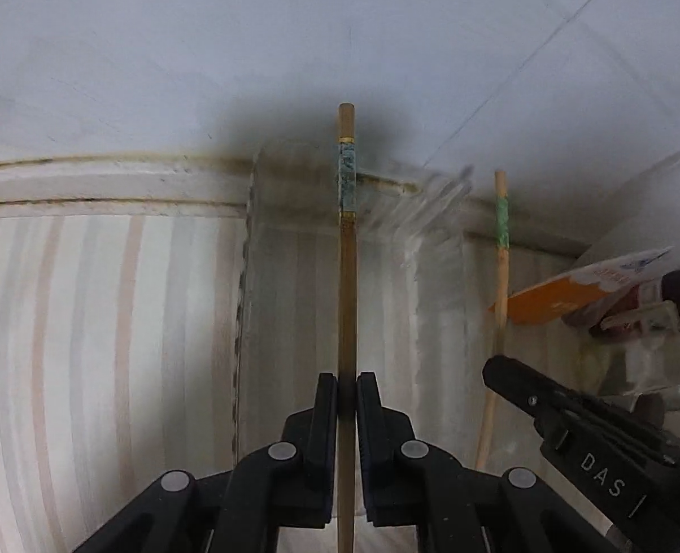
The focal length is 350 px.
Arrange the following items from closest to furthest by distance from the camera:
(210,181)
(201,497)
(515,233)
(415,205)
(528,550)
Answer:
(528,550) → (201,497) → (210,181) → (415,205) → (515,233)

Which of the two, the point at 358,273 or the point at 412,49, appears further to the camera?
the point at 358,273

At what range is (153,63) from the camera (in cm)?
15.2

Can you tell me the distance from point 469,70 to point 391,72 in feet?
0.154

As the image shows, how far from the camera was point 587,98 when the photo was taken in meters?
0.167

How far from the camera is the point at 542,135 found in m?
0.216

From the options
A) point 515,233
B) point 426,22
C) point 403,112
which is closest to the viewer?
point 426,22

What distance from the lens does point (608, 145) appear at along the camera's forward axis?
8.13 inches

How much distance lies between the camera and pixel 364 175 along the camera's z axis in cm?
26.6

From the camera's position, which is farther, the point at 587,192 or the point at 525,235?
the point at 525,235

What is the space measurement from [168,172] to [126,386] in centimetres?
16.6

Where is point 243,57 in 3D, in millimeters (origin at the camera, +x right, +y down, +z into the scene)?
(-54, -124, 161)

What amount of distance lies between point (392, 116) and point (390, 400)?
214 millimetres

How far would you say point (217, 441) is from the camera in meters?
0.221

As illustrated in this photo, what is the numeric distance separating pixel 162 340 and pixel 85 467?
0.417 feet

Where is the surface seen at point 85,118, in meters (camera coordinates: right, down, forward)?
(-0.183, -0.117, 0.180)

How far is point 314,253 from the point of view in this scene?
27.9cm

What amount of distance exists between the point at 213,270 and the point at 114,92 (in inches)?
6.05

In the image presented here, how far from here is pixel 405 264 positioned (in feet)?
0.986

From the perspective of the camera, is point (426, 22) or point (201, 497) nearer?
point (201, 497)

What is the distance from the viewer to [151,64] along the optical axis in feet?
0.500

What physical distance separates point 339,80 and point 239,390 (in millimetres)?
219

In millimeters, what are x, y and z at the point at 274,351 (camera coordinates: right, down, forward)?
(-49, 55, 251)
